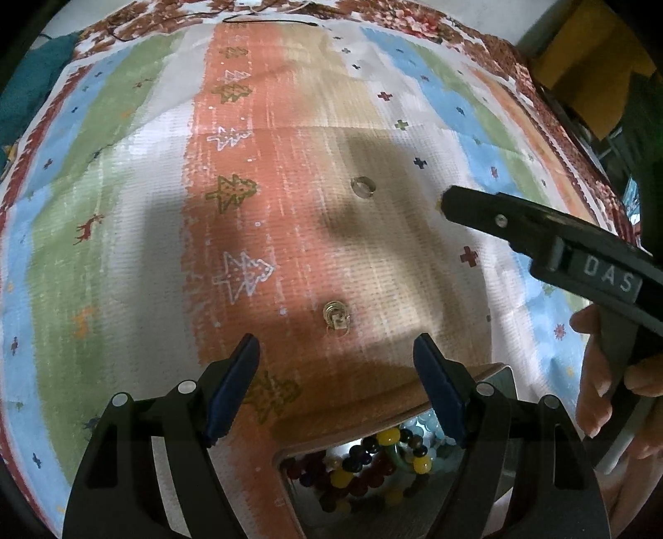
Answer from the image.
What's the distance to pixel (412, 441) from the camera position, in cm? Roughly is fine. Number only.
13
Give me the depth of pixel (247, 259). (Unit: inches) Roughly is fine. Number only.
7
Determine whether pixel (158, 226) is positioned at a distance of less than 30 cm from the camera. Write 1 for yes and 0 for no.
1
